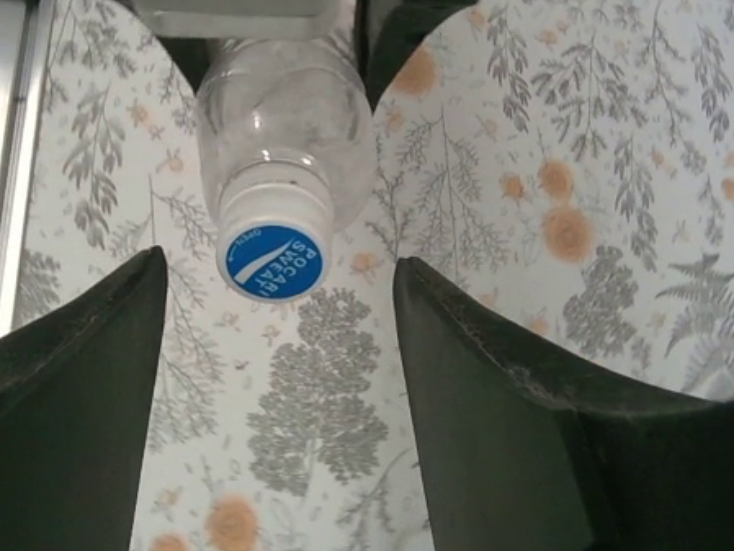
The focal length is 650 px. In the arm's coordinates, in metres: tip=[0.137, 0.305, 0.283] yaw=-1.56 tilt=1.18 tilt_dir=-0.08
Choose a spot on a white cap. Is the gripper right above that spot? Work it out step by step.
White cap: pixel (273, 257)
Where the gripper would land: (266, 280)
Gap right in the picture: about 0.001 m
Gap up in the picture: about 0.006 m
Picture right, in the arm's axes = (cos(yaw), sin(yaw)) = (cos(-1.56), sin(-1.56)) = (0.011, -1.000)
Picture up, in the arm's axes = (-sin(yaw), cos(yaw)) = (1.000, 0.011)
Move = gap right * picture right + gap up * picture up = 0.001 * (0.011, -1.000) + 0.006 * (1.000, 0.011) = (0.006, -0.001) m
Target = tip + move = (0.137, 0.305) + (0.006, -0.001) = (0.143, 0.304) m
Distance to move = sqrt(0.006^2 + (-0.001)^2) = 0.006 m
Lined up (within 0.02 m)? 0.006 < 0.02, so yes
